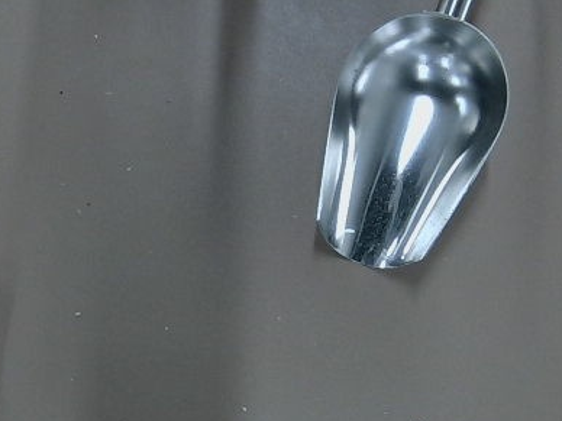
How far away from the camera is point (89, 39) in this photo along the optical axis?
1.455 feet

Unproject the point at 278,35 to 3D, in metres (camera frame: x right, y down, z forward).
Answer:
(-0.002, -0.113, 0.442)

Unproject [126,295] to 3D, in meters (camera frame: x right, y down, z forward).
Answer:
(-0.096, 0.053, 0.412)

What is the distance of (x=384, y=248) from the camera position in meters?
0.399

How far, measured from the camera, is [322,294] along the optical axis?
0.410 meters

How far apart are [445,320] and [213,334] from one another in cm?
14.2

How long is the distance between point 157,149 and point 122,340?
0.122m

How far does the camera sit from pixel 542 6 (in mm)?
443

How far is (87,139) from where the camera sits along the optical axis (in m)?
0.431

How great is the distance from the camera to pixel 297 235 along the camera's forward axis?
41.7 centimetres

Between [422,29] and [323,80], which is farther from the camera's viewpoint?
[323,80]

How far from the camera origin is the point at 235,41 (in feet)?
1.450

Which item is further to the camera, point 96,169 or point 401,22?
point 96,169

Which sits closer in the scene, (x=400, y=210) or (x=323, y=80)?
(x=400, y=210)

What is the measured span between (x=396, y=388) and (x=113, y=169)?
222 mm

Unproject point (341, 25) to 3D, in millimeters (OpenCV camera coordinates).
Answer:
(39, -120, 443)

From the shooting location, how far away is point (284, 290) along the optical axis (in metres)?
0.411

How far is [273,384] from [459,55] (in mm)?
224

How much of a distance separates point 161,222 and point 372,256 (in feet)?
0.437

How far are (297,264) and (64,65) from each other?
7.86 inches

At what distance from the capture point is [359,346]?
1.325 feet
